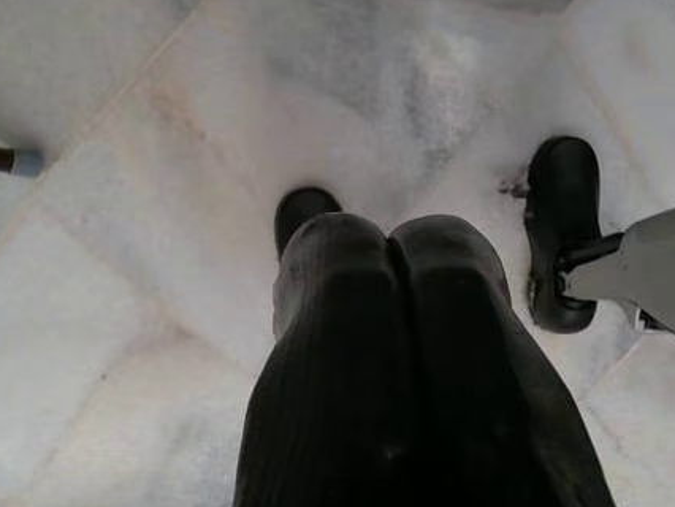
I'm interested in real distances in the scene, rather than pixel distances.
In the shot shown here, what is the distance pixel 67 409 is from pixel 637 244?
0.523 meters

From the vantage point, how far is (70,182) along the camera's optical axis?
1.921 ft

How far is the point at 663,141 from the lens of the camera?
62.9 cm

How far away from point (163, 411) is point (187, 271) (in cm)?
14.0

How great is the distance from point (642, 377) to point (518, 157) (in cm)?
26.7

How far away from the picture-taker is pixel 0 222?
23.12 inches

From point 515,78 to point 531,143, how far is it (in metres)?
0.064

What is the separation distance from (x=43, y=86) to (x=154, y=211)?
0.484ft

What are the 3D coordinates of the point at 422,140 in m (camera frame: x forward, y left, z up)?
(0.605, -0.080, 0.107)

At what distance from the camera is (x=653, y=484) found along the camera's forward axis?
2.294 ft

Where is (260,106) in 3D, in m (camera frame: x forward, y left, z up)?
(0.586, 0.071, 0.135)

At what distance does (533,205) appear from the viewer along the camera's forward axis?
61.5 centimetres

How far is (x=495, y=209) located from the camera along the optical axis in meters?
0.625

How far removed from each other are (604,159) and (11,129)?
21.91 inches

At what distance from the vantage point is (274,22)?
573mm

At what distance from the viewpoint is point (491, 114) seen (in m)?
0.607

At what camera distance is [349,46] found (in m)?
0.583

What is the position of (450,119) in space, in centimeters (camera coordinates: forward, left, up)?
(60.4, -10.7, 12.7)
